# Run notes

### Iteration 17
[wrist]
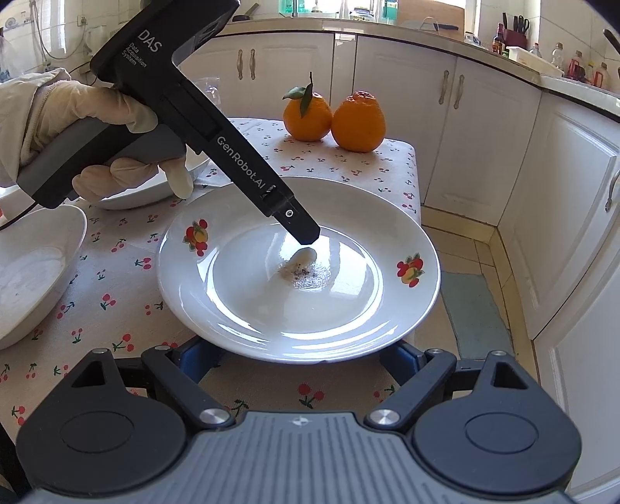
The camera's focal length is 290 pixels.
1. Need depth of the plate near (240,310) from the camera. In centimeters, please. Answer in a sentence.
The estimated depth of the plate near (240,310) from the camera is 15.2 centimetres.

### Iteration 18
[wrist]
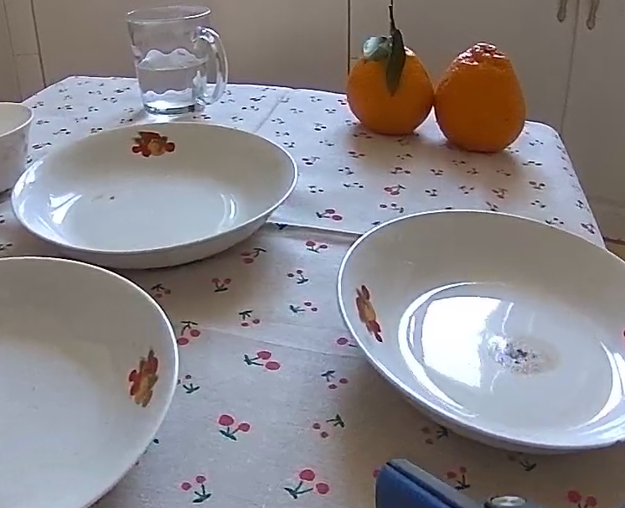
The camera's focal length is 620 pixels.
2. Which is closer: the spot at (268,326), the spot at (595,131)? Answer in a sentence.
In the comparison between the spot at (268,326) and the spot at (595,131), the closer to the camera is the spot at (268,326).
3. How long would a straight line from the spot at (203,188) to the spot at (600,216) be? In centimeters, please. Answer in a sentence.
The real-world distance between the spot at (203,188) and the spot at (600,216) is approximately 115.3 centimetres.
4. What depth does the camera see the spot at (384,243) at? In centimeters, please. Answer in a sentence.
The estimated depth of the spot at (384,243) from the camera is 33.5 centimetres.
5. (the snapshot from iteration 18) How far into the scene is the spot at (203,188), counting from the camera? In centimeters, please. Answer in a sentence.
Looking through the camera, the spot at (203,188) is about 44.1 centimetres away.
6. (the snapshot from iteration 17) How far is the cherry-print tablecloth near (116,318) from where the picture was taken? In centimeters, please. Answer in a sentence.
Judging by eye, the cherry-print tablecloth near (116,318) is 16.3 centimetres from the camera.

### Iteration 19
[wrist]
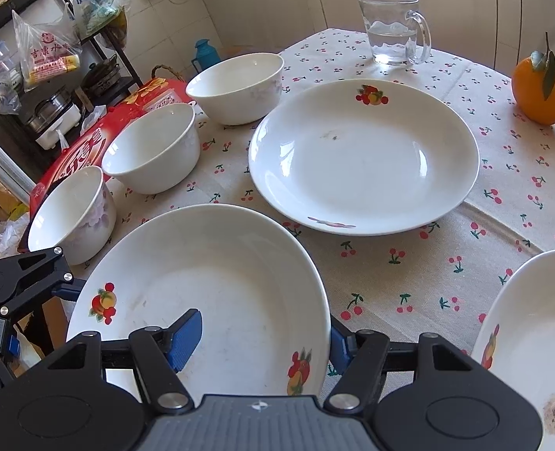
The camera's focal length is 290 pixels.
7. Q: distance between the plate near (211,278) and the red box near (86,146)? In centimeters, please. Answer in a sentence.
The Euclidean distance from the plate near (211,278) to the red box near (86,146) measures 53.0 centimetres.
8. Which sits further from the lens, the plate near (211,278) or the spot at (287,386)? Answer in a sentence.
Comparing the plate near (211,278) and the spot at (287,386), the more distant object is the plate near (211,278).
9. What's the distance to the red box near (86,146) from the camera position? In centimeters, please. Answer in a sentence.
The range from the camera to the red box near (86,146) is 50.3 centimetres.

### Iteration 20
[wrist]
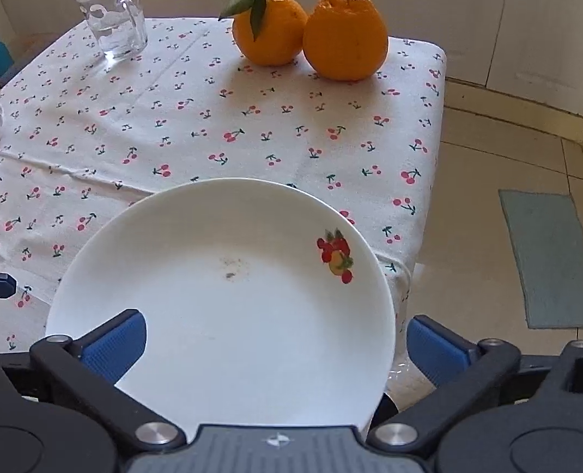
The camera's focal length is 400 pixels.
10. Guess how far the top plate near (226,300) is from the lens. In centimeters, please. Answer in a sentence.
The top plate near (226,300) is at a depth of 21.6 centimetres.
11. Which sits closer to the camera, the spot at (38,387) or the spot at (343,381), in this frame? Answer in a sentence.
Between the spot at (343,381) and the spot at (38,387), the nearer to the camera turns out to be the spot at (38,387).
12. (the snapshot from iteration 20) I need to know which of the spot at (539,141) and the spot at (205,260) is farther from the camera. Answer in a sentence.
In terms of distance to the camera, between the spot at (539,141) and the spot at (205,260) the larger belongs to the spot at (539,141).

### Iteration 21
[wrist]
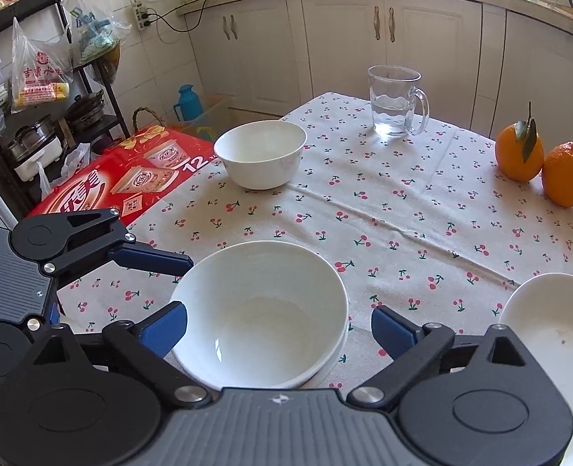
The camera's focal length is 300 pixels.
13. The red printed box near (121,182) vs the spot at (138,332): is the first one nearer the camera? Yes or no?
no
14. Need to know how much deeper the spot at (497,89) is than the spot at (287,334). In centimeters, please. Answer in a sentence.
Measured from the camera, the spot at (497,89) sits behind the spot at (287,334) by 62.8 centimetres.
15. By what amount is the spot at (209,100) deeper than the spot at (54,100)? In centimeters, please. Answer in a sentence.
The distance from the camera to the spot at (209,100) minus the distance to the spot at (54,100) comes out to 87.6 centimetres.

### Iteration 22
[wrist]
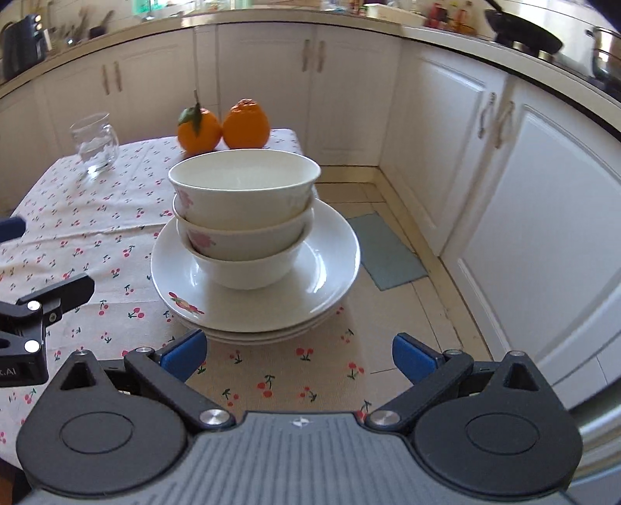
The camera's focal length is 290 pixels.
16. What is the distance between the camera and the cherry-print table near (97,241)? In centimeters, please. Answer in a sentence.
Relative to the camera, the cherry-print table near (97,241) sits at a depth of 29.9 centimetres.
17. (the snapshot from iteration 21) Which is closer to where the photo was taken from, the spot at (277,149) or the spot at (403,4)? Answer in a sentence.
Comparing the spot at (277,149) and the spot at (403,4), the smaller distance from the camera belongs to the spot at (277,149).
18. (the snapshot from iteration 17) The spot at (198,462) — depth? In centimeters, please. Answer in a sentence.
Along the camera's viewing axis, the spot at (198,462) is 4.2 centimetres out.
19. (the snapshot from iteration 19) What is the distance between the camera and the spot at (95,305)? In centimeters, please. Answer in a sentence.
The distance between the camera and the spot at (95,305) comes out to 15.7 centimetres.
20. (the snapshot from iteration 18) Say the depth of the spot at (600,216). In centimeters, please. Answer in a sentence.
The distance between the camera and the spot at (600,216) comes out to 132.2 centimetres.
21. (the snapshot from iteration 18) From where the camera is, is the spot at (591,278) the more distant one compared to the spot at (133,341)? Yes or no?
yes
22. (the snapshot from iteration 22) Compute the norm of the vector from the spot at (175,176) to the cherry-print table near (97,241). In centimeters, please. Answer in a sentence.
A straight line from the spot at (175,176) to the cherry-print table near (97,241) would be 18.9 centimetres long.
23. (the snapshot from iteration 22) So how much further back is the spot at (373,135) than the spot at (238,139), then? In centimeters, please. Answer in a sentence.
Taking the spot at (238,139) as the reference, the spot at (373,135) is farther away by 80.7 centimetres.
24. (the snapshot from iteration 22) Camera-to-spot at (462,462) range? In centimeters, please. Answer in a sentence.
The estimated depth of the spot at (462,462) from the camera is 3.6 centimetres.
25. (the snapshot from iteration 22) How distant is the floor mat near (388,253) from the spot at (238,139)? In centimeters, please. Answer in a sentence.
Measured point to point, the spot at (238,139) and the floor mat near (388,253) are 82.0 centimetres apart.
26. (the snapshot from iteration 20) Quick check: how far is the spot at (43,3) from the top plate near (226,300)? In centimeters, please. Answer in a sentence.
The spot at (43,3) and the top plate near (226,300) are 181.7 centimetres apart.
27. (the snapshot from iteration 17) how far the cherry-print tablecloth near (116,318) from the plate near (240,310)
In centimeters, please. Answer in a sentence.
The distance separating the cherry-print tablecloth near (116,318) and the plate near (240,310) is roughly 9.3 centimetres.
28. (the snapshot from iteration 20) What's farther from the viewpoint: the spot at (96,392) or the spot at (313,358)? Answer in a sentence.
From the camera's viewpoint, the farther of the spot at (96,392) and the spot at (313,358) is the spot at (313,358).
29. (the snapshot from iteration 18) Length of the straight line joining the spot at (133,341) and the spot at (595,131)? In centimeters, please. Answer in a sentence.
The spot at (133,341) and the spot at (595,131) sit about 122.9 centimetres from each other.
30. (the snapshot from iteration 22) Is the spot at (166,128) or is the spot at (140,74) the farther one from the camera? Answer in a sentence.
Of the spot at (166,128) and the spot at (140,74), the one sitting further away is the spot at (166,128).
